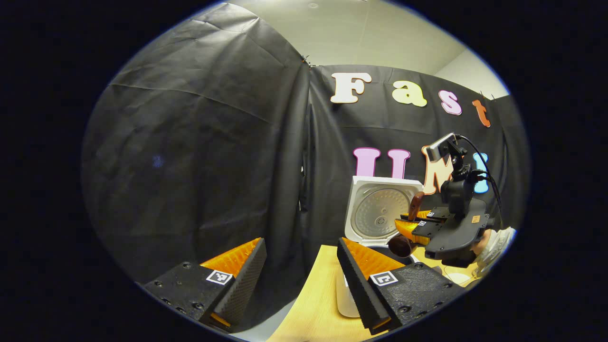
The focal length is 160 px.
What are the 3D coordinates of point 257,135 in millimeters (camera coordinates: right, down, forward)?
(-155, -145, 485)

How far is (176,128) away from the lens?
22.3cm

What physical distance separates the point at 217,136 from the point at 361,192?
419 millimetres

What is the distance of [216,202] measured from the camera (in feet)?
1.155

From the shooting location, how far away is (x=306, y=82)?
2.804 feet

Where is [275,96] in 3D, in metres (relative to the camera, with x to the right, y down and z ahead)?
(-0.115, -0.365, 0.556)

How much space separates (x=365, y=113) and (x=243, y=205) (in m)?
0.845

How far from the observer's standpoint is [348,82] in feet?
2.739

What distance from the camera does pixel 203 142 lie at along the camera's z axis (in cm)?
29.6

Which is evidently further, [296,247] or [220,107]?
[296,247]

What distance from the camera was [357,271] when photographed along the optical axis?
3.06 inches

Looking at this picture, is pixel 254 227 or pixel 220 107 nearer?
pixel 220 107

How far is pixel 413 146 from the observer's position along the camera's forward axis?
0.658 m

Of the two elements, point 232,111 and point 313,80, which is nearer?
point 232,111

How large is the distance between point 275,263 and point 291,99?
1.011m

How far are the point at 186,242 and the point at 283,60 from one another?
91.4cm

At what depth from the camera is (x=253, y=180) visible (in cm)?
49.6
